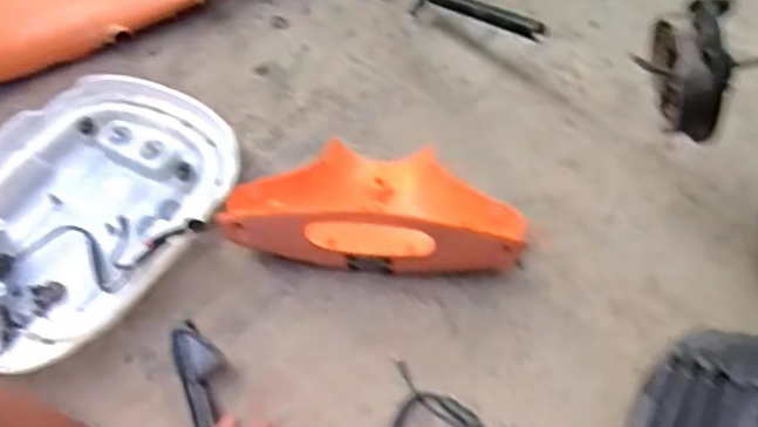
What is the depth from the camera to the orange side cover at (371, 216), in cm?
77.0
